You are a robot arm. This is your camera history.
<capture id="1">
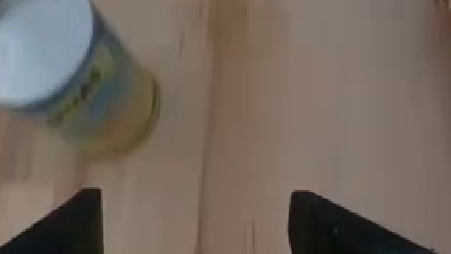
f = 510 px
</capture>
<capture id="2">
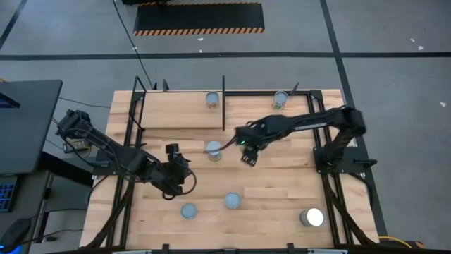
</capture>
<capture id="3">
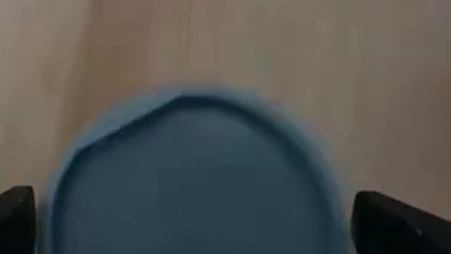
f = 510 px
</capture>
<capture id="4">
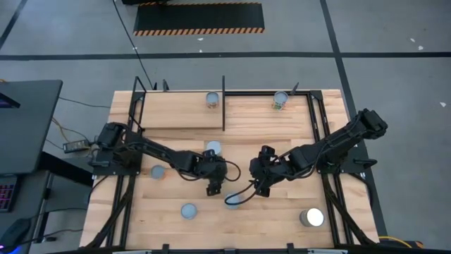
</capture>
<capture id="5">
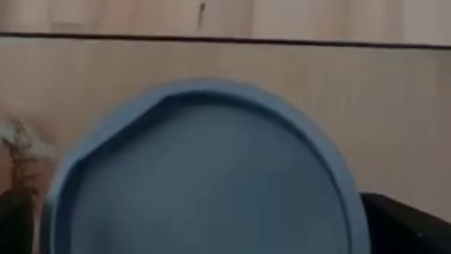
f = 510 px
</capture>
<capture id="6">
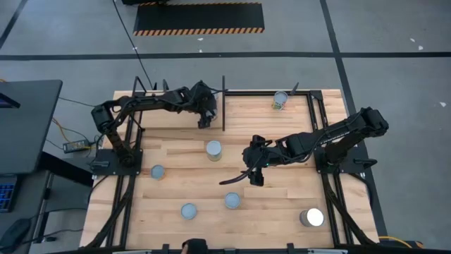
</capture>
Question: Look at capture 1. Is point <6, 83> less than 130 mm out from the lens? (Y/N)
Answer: N

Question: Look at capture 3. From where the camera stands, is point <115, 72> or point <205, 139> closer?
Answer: point <205, 139>

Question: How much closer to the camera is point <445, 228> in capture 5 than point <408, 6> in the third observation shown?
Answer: 86 mm

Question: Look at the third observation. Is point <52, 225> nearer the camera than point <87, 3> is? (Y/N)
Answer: Y

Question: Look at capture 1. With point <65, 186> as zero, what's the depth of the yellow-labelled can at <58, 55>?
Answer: -85 mm

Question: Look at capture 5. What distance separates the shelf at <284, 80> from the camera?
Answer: 158 mm

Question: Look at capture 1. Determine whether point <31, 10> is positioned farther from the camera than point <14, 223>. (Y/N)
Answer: N

